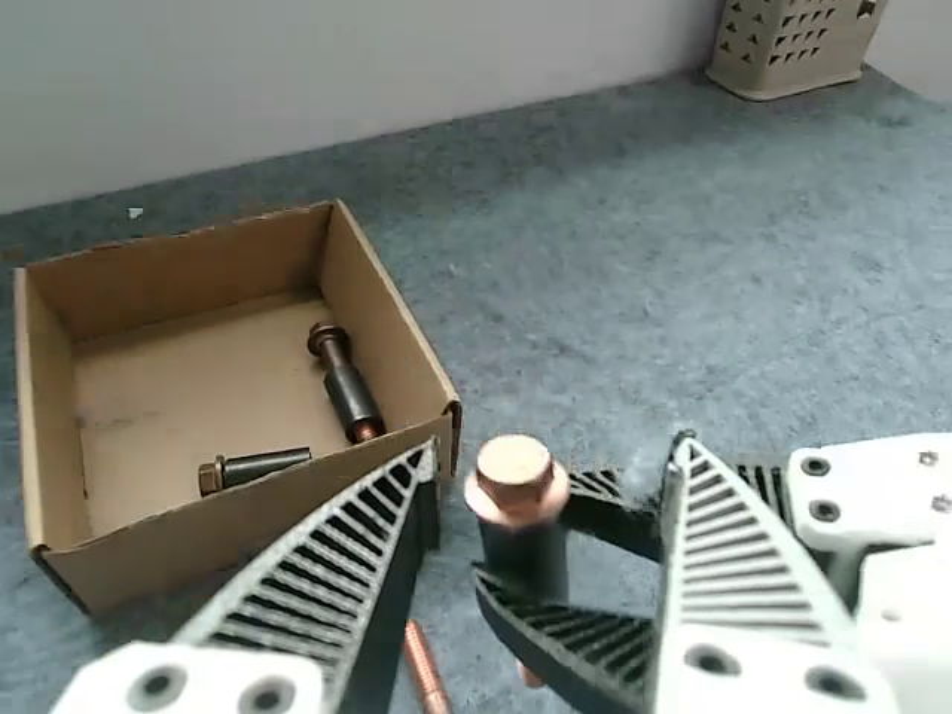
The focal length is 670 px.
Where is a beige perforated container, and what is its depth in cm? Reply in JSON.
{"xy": [783, 37], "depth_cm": 54.4}
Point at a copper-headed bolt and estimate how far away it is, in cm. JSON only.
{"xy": [512, 475], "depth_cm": 12.8}
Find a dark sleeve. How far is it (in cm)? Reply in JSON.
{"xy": [524, 563], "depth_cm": 13.6}
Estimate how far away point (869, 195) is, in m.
0.484
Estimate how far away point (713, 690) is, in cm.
7.0
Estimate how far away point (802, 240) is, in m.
0.440
